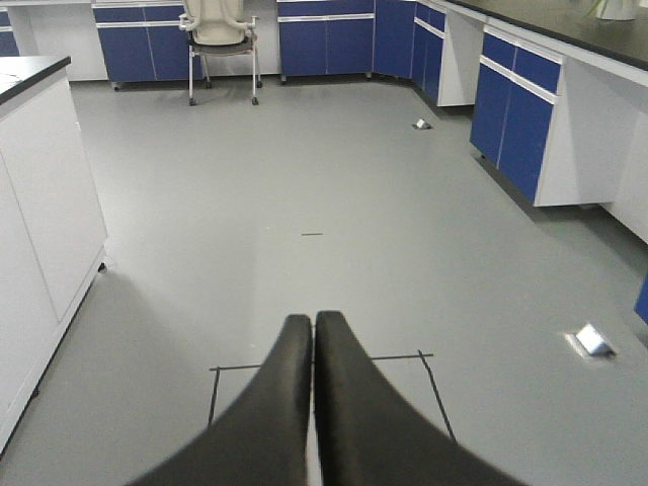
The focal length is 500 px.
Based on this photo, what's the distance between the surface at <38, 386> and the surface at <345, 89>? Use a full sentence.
The surface at <38, 386> and the surface at <345, 89> sit about 3.32 m from each other.

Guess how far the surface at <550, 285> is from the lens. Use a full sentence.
From the viewpoint of this photo, the surface at <550, 285> is 1.72 m away.

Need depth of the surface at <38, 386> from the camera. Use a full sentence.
The surface at <38, 386> appears at a camera distance of 1.41 m.

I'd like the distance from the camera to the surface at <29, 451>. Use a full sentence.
The surface at <29, 451> is at a depth of 1.23 m.

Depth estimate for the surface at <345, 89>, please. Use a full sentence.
The distance from the camera to the surface at <345, 89> is 4.15 m.

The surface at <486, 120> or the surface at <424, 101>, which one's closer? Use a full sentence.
In this photo, of the surface at <424, 101> and the surface at <486, 120>, the one closer to the camera is the surface at <486, 120>.

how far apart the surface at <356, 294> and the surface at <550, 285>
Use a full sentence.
The distance separating the surface at <356, 294> and the surface at <550, 285> is roughly 0.66 m.

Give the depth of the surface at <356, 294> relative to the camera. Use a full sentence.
The surface at <356, 294> sits 1.73 m from the camera.

